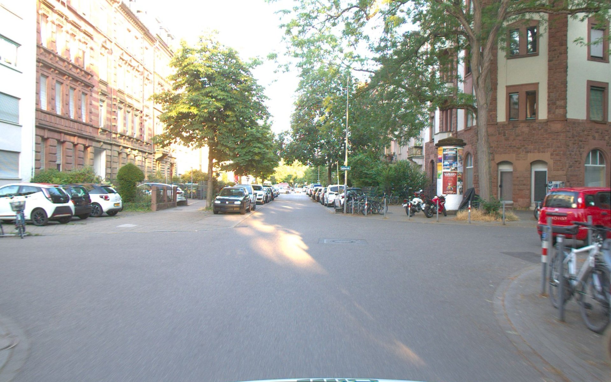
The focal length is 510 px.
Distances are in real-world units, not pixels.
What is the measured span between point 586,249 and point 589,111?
2932cm

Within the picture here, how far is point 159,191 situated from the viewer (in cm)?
3193

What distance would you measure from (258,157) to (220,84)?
16962 millimetres

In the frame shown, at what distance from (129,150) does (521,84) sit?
32.0m

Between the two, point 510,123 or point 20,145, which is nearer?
point 20,145

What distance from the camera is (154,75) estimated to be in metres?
53.7

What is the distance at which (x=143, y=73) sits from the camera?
49301 millimetres

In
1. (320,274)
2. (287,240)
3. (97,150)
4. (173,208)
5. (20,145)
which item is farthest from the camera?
(97,150)

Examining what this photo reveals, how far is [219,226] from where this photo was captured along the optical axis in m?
19.9

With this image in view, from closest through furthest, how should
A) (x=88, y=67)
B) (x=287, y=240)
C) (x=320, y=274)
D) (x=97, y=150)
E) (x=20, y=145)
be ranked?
1. (x=320, y=274)
2. (x=287, y=240)
3. (x=20, y=145)
4. (x=88, y=67)
5. (x=97, y=150)

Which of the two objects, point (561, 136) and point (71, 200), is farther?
point (561, 136)

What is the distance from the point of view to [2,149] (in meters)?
25.9

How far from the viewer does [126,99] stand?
145 ft

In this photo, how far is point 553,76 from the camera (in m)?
31.2

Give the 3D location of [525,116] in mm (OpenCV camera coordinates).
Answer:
(13522, -4234, 32240)

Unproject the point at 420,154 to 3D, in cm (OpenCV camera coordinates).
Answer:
(1062, -303, 4954)

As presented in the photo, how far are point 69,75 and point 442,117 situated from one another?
2817 centimetres

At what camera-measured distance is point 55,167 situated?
96.5ft

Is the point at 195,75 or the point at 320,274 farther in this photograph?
the point at 195,75

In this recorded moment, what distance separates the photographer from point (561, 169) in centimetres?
3106

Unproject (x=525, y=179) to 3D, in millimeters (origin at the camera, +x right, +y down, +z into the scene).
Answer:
(13458, -497, 32148)

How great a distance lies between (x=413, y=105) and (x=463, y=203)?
21.9 ft

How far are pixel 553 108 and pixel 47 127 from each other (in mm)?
30200
